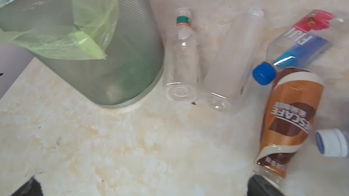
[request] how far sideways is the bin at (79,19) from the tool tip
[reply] left by 0.073 m
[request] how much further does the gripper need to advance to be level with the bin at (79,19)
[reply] 0.186 m
